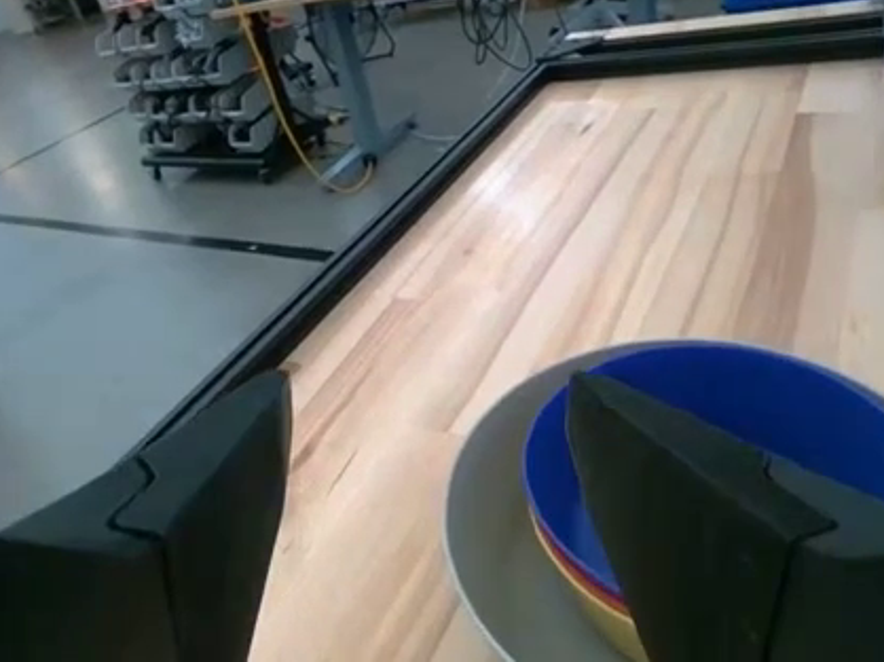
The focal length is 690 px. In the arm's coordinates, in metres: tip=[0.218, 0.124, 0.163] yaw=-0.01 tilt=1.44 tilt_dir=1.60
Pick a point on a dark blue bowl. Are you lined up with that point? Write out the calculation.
Dark blue bowl: pixel (768, 396)
Where the gripper would land if lowered straight down: below the picture
Error right in the picture ≈ 0.110 m
Error up in the picture ≈ 0.113 m
Picture right, in the arm's axes = (cos(yaw), sin(yaw)) = (cos(-0.01), sin(-0.01)) = (1.000, -0.010)
Picture up, in the arm's axes = (-sin(yaw), cos(yaw)) = (0.010, 1.000)
Move = error right × picture right + error up × picture up = 0.110 × (1.000, -0.010) + 0.113 × (0.010, 1.000) = (0.111, 0.112) m
Target = tip + move = (0.218, 0.124) + (0.111, 0.112) = (0.329, 0.236) m
Length of the move = √(0.111² + 0.112²) = 0.158 m
Lined up (within 0.02 m)? 0.158 ≥ 0.02, so no
